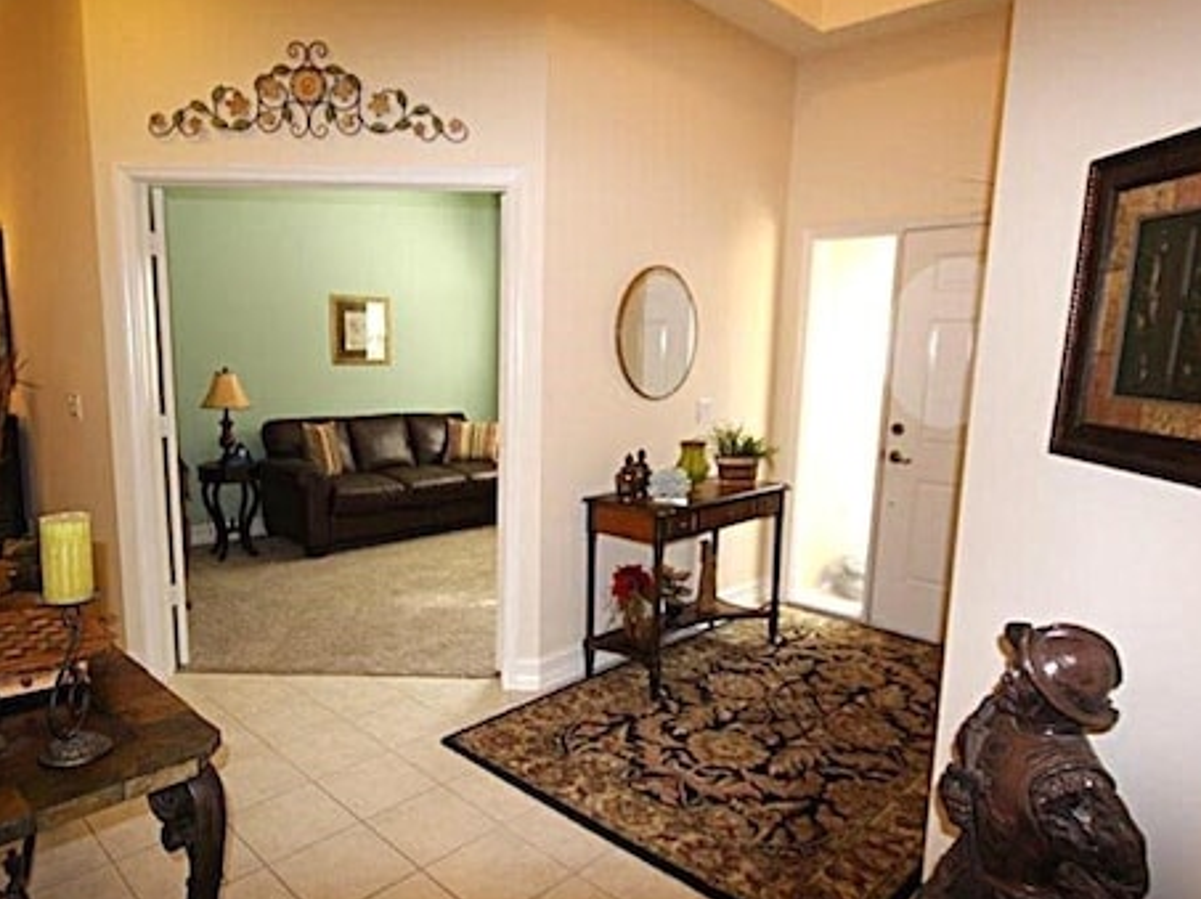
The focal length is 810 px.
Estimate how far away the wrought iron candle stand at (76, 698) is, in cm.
137.1
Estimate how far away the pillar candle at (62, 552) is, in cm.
132.7
